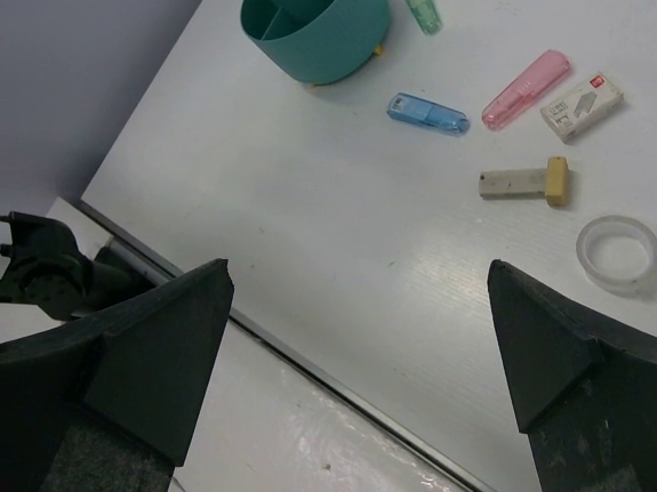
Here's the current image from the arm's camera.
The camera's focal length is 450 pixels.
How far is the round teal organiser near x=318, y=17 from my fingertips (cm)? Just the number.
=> 33.5
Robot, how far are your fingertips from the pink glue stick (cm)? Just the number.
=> 31.3
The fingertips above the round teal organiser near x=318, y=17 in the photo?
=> no
